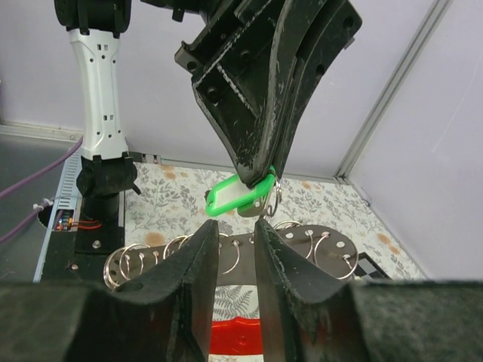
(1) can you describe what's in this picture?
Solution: a black robot gripper holds a bright green-edged item with silver rings above a dark strip with metal hooks, on a speckled surface with another robot arm at the left and white walls behind.
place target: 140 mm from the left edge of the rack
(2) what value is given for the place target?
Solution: 140 mm
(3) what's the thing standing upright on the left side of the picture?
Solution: a white and black robot arm
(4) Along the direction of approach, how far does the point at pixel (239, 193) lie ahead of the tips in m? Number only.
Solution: 0.025
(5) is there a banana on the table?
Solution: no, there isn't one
